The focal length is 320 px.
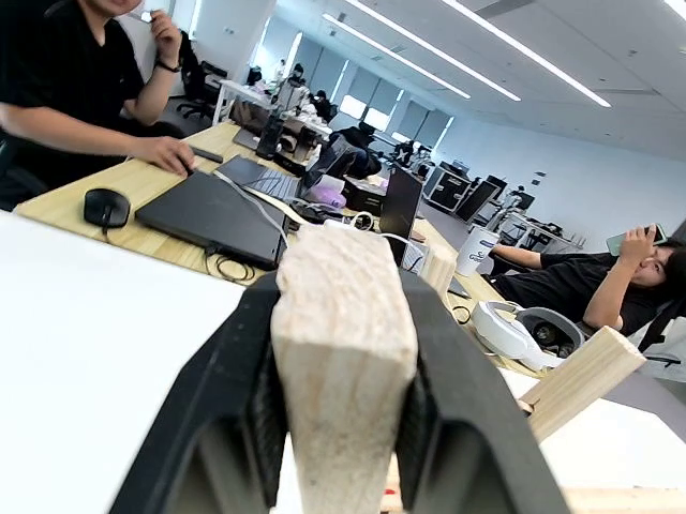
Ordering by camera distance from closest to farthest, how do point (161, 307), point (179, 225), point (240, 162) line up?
point (161, 307) → point (179, 225) → point (240, 162)

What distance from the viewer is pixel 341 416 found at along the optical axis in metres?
0.064

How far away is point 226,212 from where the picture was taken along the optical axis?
2.313ft

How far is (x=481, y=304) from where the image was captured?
2.435 feet

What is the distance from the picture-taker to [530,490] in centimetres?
4.5

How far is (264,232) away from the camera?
69.4cm

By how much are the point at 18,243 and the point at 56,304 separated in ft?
0.423

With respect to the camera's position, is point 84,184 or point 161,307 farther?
point 84,184

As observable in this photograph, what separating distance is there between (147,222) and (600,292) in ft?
4.671

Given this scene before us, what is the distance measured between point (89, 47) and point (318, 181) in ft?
2.199

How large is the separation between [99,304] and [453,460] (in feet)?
1.464

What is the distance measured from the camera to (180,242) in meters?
0.568

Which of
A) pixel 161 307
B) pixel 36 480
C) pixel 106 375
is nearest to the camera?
pixel 36 480

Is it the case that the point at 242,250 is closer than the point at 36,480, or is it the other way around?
the point at 36,480

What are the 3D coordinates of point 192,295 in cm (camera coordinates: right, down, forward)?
(-21.1, 4.2, 46.4)

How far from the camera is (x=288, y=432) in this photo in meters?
0.069

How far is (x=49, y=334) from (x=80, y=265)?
0.425 ft

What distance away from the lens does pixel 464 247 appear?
1.130m

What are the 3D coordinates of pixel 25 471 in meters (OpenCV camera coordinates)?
(-0.227, 0.149, 0.229)

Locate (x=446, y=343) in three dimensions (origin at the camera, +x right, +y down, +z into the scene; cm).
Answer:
(2.0, 1.5, 6.2)

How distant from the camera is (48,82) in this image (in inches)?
29.74

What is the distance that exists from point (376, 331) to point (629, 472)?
738mm

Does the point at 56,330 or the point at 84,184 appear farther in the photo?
the point at 84,184
